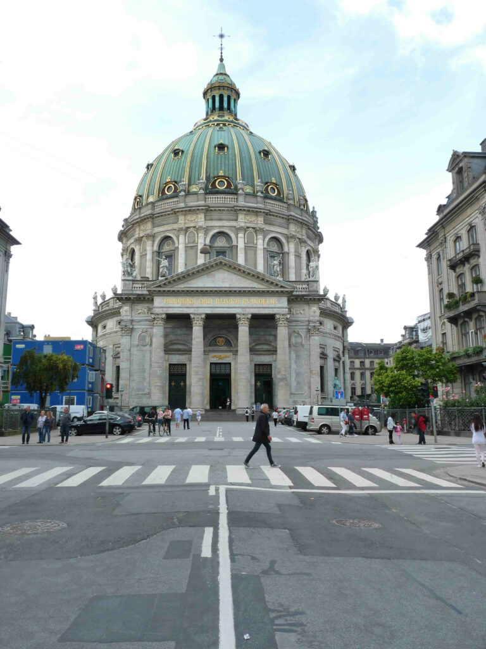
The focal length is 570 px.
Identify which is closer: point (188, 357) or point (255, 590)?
point (255, 590)

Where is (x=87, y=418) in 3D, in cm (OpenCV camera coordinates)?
(-1027, 621, 3750)

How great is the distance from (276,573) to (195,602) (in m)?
1.30

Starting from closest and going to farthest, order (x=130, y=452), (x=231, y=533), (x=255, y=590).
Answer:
(x=255, y=590), (x=231, y=533), (x=130, y=452)

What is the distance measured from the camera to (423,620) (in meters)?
5.32

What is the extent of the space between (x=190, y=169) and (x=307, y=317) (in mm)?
25837

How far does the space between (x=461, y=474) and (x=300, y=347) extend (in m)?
47.0

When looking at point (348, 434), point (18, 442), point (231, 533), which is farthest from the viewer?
point (348, 434)

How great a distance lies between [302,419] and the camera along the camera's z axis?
135 feet

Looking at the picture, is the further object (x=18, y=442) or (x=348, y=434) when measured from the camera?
(x=348, y=434)

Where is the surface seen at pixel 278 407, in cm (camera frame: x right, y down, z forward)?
(352, 827, 5681)

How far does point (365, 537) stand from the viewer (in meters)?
8.59

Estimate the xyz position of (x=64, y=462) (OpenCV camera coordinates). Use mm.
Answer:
(-5813, 4496, 18453)

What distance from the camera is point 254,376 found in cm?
6238

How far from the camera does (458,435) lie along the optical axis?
1369 inches

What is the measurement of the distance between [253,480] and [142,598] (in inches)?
333

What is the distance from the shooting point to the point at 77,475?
15078 millimetres

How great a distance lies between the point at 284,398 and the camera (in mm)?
57156

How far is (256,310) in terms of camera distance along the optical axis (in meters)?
58.9

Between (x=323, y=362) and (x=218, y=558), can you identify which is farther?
(x=323, y=362)

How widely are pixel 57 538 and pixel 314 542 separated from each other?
12.3 feet

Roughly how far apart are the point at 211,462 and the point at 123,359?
4520 cm

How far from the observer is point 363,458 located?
68.5 ft
